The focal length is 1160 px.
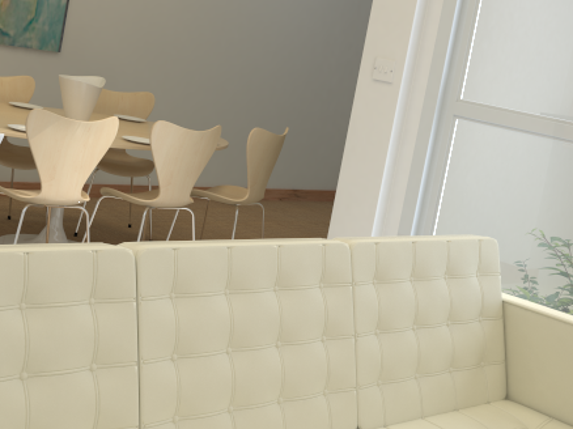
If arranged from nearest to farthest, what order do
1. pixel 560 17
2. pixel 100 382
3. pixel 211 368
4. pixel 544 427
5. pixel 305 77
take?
pixel 100 382, pixel 211 368, pixel 544 427, pixel 560 17, pixel 305 77

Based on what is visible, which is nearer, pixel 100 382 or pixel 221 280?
pixel 100 382

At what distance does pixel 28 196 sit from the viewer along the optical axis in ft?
17.5

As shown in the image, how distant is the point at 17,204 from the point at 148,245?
5.28 metres

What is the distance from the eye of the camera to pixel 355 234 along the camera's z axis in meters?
5.76

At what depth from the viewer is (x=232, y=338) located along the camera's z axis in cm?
275

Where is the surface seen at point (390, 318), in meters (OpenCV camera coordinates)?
(0.28, 0.28, 3.24)

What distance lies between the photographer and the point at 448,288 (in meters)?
3.49

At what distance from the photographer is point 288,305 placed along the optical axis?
2907mm

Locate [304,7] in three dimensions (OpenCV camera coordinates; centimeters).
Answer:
(15, -176, 976)

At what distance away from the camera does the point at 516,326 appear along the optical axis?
3.70 meters

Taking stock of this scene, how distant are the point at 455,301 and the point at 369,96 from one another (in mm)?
2348

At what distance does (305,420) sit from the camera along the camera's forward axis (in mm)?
2936

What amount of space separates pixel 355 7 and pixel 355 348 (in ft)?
24.7

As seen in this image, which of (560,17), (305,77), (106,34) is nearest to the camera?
(560,17)

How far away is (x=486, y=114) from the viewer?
17.9ft

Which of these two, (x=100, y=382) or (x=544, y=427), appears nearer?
(x=100, y=382)

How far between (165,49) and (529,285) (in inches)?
164

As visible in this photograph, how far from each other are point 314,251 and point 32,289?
3.00ft

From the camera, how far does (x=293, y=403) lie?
2.91 metres

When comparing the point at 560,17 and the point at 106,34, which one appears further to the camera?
the point at 106,34

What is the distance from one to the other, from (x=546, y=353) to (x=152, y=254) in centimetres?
156

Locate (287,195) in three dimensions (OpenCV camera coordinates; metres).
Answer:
(0.00, -0.17, 10.19)
